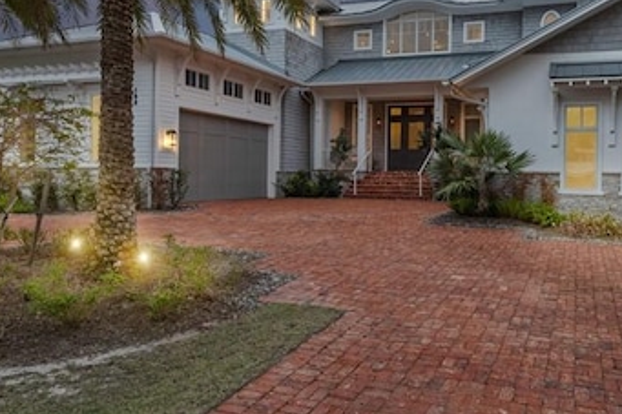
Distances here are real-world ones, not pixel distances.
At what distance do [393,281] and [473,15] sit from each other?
52.9ft

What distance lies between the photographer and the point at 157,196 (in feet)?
52.8

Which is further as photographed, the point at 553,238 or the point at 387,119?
the point at 387,119

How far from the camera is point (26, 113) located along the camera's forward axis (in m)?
6.96

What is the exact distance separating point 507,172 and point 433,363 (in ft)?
28.5

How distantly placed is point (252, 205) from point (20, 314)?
11.6 m

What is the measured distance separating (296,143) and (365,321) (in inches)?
664

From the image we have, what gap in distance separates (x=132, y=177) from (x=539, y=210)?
28.8ft

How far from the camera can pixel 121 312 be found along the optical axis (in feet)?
18.4

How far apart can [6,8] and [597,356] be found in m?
10.7

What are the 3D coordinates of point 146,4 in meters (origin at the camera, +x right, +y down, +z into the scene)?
(-2.74, -3.51, 9.48)

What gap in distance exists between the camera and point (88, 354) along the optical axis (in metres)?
4.76

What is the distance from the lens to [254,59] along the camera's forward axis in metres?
18.8

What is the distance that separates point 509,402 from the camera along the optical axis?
342 centimetres

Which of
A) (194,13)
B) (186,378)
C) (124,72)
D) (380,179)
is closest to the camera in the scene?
(186,378)

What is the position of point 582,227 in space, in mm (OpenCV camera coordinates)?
(5962, 450, 10682)

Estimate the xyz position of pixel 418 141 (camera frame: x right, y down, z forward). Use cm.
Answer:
(446, -270, 2086)

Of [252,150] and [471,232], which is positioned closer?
[471,232]

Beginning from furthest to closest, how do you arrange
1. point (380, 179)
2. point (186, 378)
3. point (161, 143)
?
point (380, 179)
point (161, 143)
point (186, 378)

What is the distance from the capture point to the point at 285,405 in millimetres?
3594

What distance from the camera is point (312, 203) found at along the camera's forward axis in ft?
57.6

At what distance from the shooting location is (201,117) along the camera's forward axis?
17708 millimetres

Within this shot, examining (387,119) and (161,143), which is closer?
(161,143)
